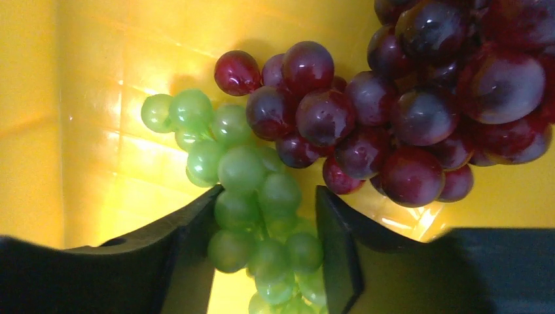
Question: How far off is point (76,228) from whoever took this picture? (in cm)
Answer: Depth: 19 cm.

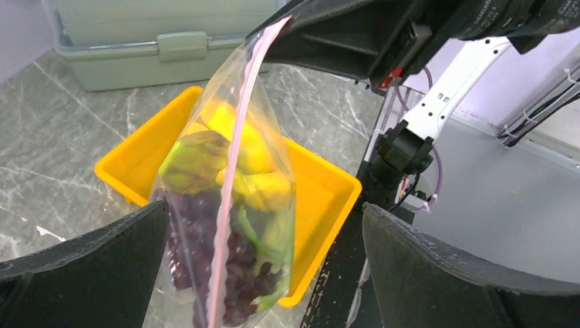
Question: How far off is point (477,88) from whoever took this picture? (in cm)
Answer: Depth: 77 cm.

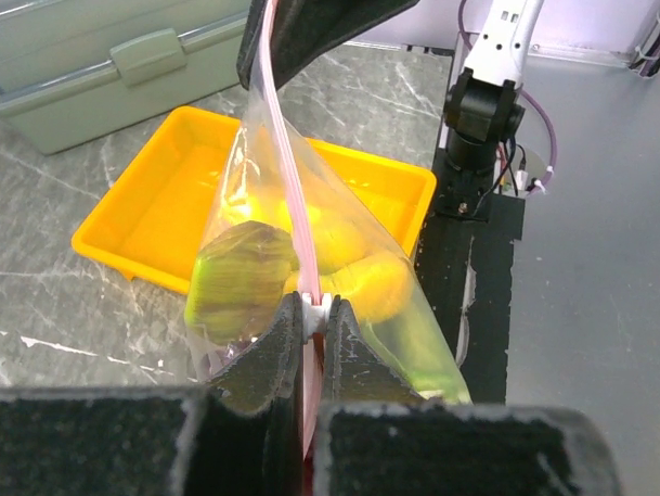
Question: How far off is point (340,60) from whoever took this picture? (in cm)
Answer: Depth: 78 cm.

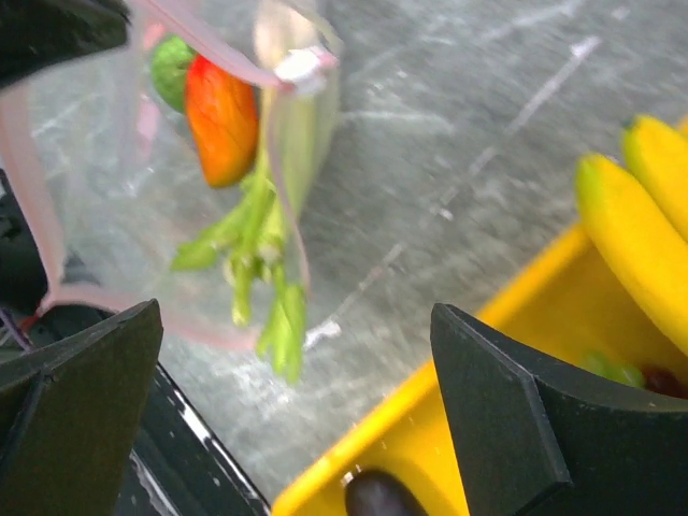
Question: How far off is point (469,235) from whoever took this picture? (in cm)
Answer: Depth: 36 cm.

